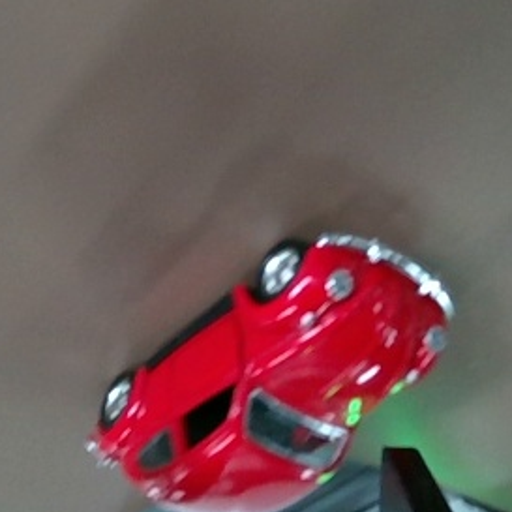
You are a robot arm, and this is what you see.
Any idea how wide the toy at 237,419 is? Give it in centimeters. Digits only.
4.9
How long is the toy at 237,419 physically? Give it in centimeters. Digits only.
9.2
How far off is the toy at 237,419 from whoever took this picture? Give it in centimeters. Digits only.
16.7
